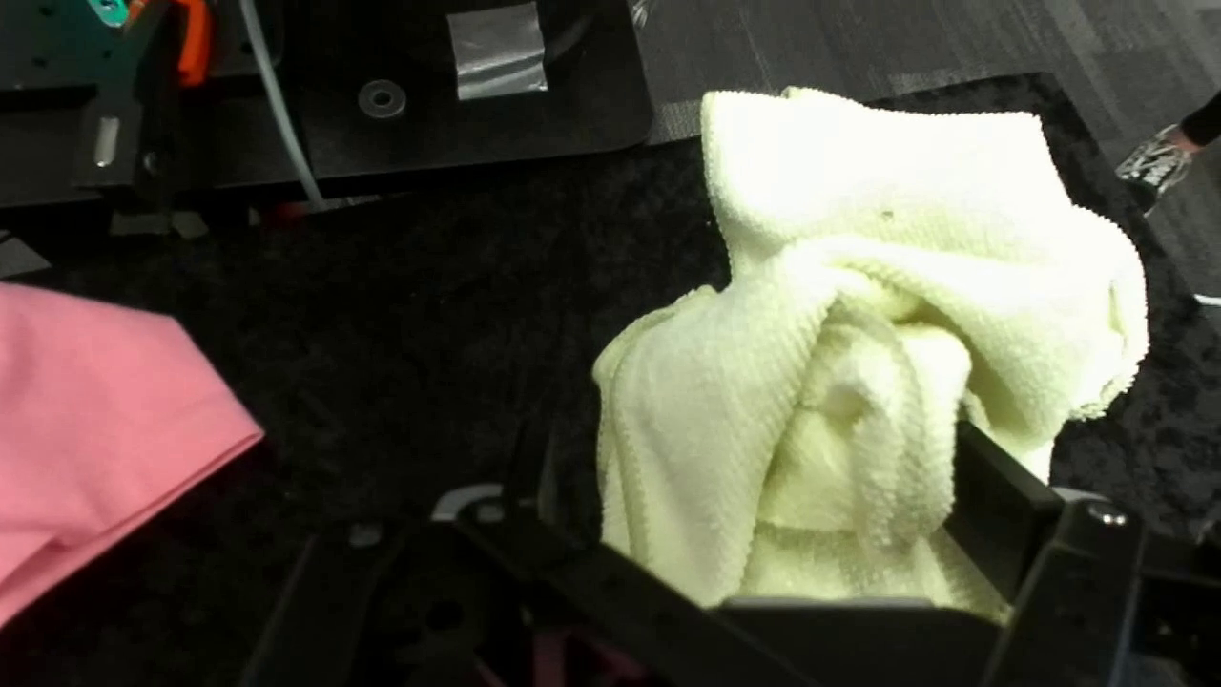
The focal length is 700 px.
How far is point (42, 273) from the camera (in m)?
0.211
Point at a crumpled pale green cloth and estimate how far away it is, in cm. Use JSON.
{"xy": [696, 430], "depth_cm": 15.6}
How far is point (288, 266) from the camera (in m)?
0.220
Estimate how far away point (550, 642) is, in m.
0.093
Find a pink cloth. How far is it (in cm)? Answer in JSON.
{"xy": [106, 411], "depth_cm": 18.2}
